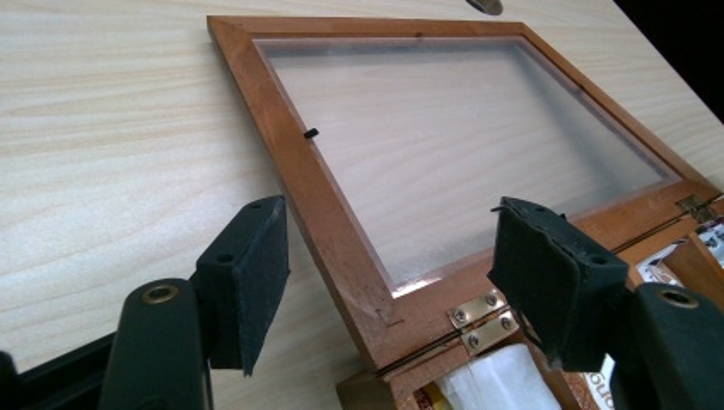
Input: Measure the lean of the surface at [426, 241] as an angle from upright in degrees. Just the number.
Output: 90
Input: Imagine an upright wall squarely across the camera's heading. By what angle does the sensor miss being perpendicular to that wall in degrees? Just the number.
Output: 35
